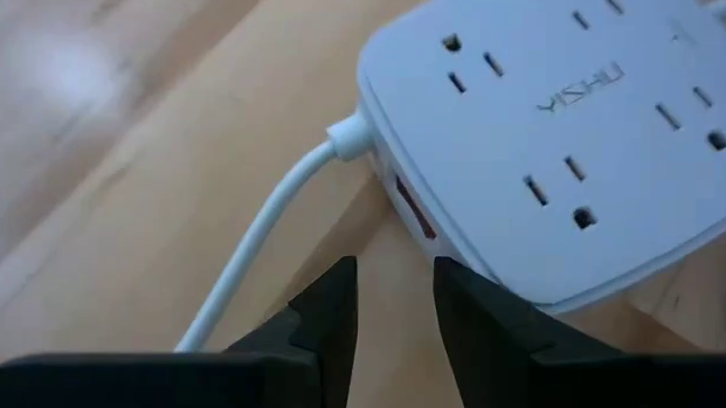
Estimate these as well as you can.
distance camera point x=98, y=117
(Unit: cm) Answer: Approx. 15.3 centimetres
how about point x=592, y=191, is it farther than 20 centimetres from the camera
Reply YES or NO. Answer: NO
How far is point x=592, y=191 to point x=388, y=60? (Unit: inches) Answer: Approx. 2.6 inches
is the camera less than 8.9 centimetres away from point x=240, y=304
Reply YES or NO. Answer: NO
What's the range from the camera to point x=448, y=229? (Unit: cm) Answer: Approx. 9.6 centimetres
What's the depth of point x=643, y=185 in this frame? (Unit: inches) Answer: Approx. 3.8 inches
